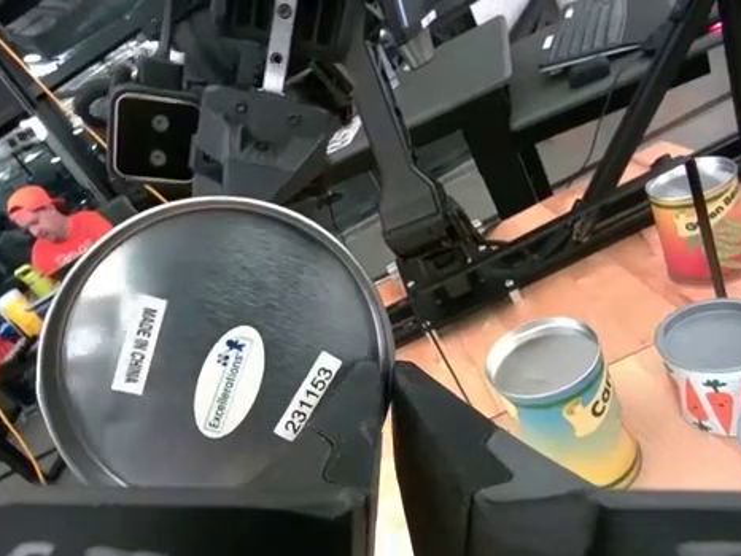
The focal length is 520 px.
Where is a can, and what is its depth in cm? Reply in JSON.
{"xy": [557, 391], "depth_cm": 27.8}
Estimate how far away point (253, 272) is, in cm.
11.4
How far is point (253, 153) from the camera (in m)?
0.23
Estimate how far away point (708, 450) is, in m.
0.31
